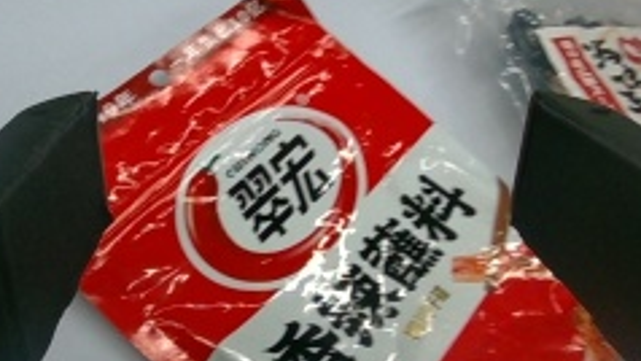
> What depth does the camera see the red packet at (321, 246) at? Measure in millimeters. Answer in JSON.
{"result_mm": 227}
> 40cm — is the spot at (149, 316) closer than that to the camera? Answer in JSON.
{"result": true}
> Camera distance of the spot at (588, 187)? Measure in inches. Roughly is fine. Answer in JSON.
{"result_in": 4}
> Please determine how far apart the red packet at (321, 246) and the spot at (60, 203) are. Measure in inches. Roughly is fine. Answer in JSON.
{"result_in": 6}
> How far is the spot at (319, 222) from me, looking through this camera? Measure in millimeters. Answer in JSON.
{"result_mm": 231}
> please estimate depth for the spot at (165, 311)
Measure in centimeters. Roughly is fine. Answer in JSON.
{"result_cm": 20}
